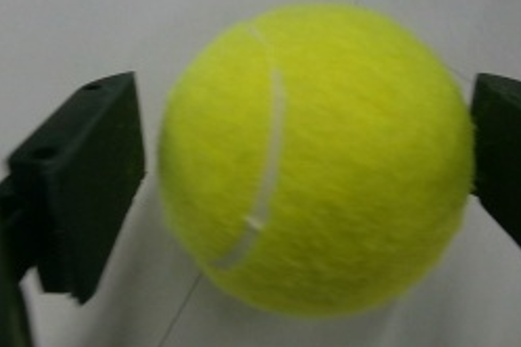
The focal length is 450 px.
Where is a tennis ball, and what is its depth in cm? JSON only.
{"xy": [314, 164], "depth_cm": 7.7}
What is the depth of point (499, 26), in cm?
17.3
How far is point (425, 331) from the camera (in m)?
0.127
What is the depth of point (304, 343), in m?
0.120
